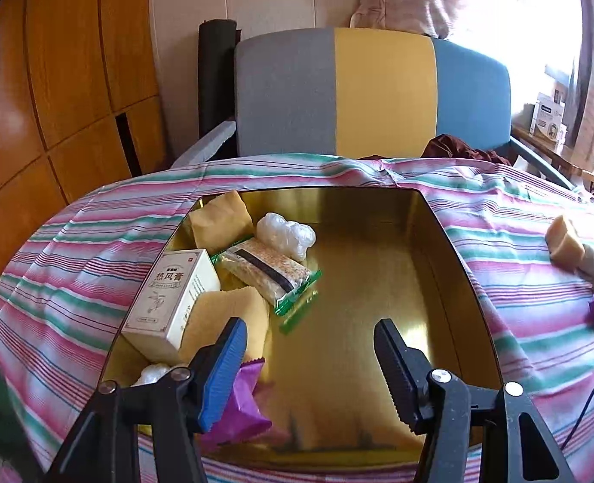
### how far away is the gold tray at <453, 252> from the camera in this shot
Roughly is fine.
Around 203mm.

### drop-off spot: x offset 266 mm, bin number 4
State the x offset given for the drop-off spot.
266 mm

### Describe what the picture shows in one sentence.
Black gripper fingers reach over a shiny gold tray holding a box, packets and tan blocks, on a table with a striped cloth and a chair behind it.

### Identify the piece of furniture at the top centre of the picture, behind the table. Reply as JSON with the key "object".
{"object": "chair"}

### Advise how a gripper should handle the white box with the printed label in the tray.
Grip its sides gently, without crushing it.

